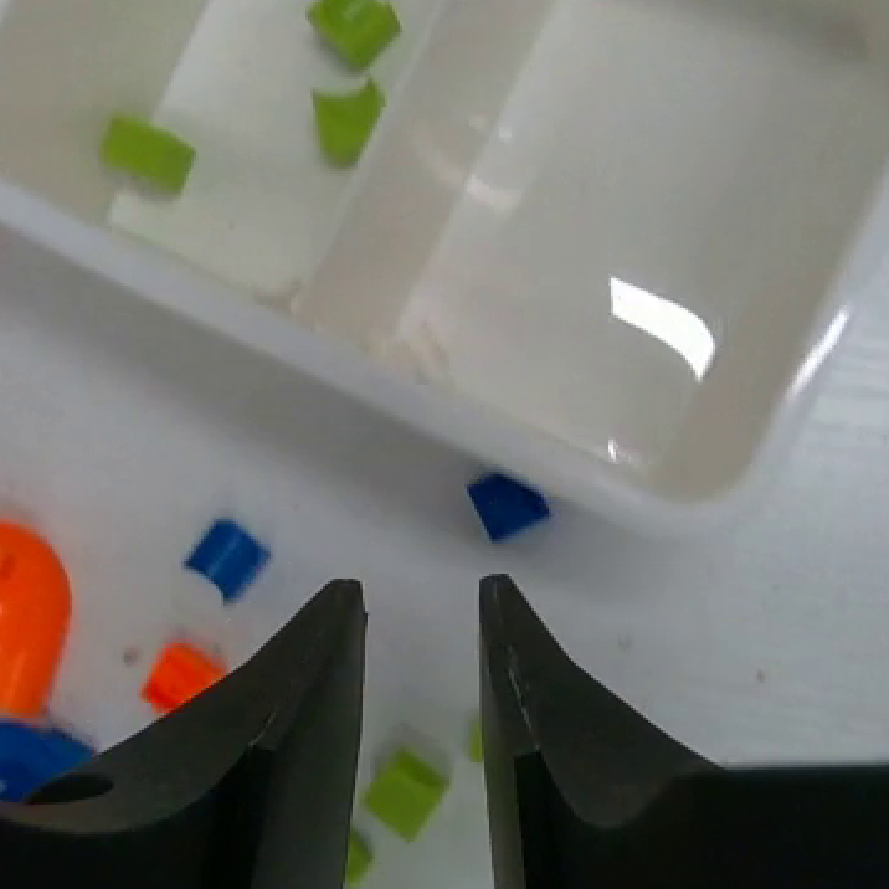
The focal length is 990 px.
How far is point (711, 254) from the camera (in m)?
0.237
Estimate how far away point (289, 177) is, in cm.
25.6
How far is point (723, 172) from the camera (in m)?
0.237
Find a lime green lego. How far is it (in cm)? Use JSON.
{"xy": [358, 23], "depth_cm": 24.4}
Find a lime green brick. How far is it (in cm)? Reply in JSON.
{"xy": [403, 798], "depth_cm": 23.1}
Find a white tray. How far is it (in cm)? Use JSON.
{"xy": [666, 80], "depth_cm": 24.0}
